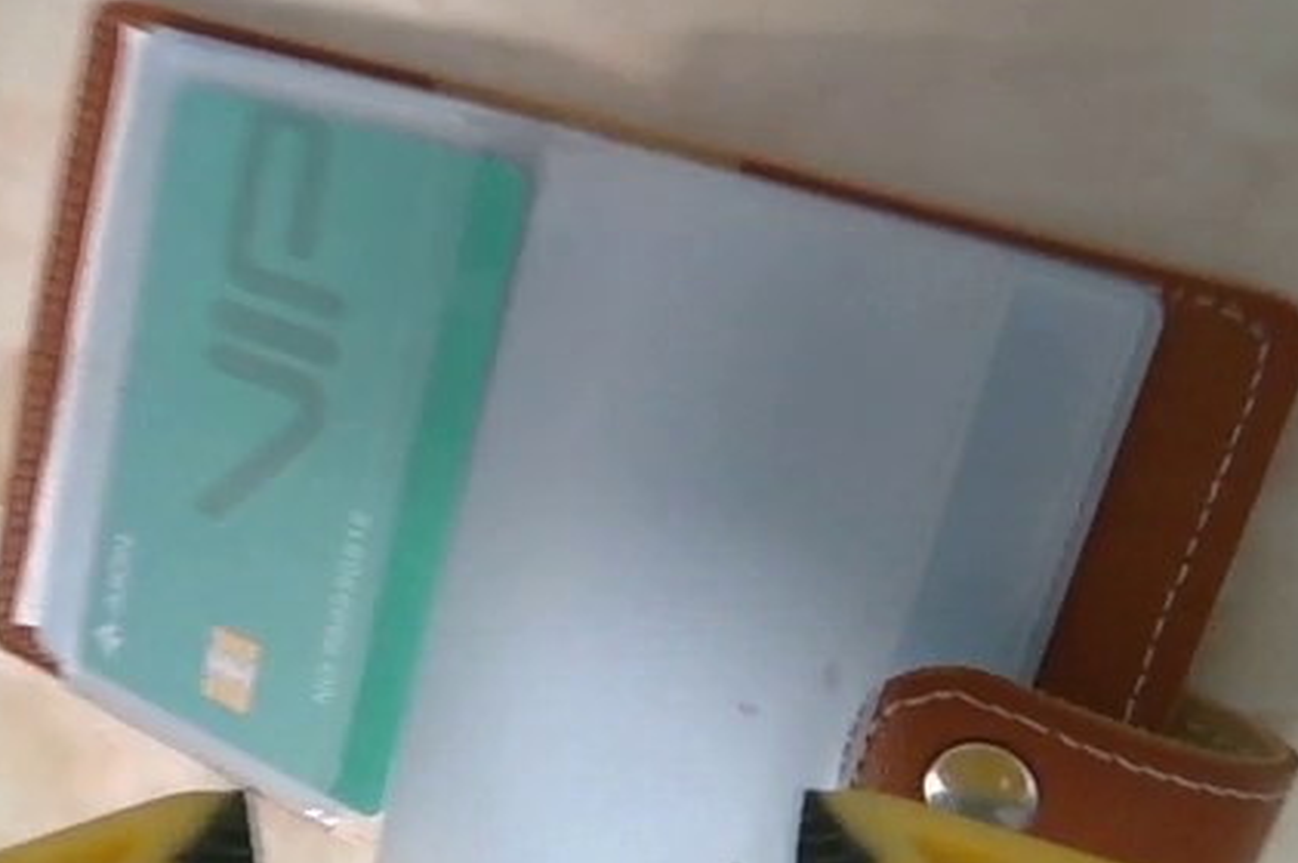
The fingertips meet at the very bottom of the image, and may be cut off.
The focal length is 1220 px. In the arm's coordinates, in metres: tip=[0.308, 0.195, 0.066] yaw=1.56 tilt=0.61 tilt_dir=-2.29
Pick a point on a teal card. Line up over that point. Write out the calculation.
Teal card: pixel (325, 263)
Spot straight below the gripper: (712, 693)
Offset right in the image ≈ -0.051 m
Offset up in the image ≈ 0.046 m
Image right, in the arm's axes = (cos(yaw), sin(yaw)) = (cos(1.56), sin(1.56)) = (0.011, 1.000)
Image up, in the arm's axes = (-sin(yaw), cos(yaw)) = (-1.000, 0.011)
Move = offset right * image right + offset up * image up = -0.051 * (0.011, 1.000) + 0.046 * (-1.000, 0.011) = (-0.047, -0.050) m
Goal = tip + move = (0.308, 0.195) + (-0.047, -0.050) = (0.261, 0.145) m
Distance to move = sqrt((-0.047)^2 + (-0.050)^2) = 0.069 m
Lined up already (within 0.02 m)? 0.069 >= 0.02, so no
